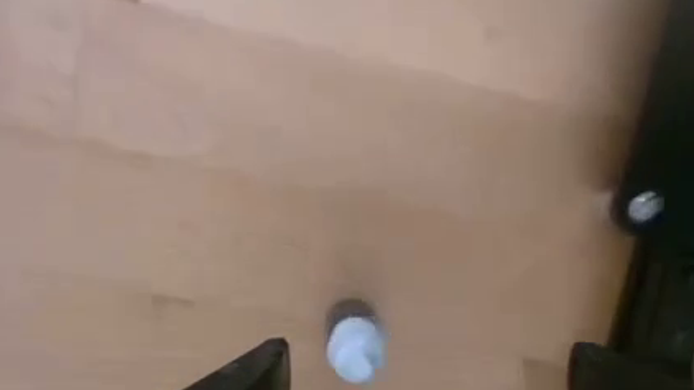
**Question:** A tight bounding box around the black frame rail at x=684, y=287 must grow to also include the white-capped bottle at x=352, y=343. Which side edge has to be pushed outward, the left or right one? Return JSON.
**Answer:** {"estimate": "left"}

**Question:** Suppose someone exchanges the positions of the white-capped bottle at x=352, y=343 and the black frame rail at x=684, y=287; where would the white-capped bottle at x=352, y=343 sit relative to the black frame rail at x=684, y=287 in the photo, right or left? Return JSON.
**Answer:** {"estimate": "right"}

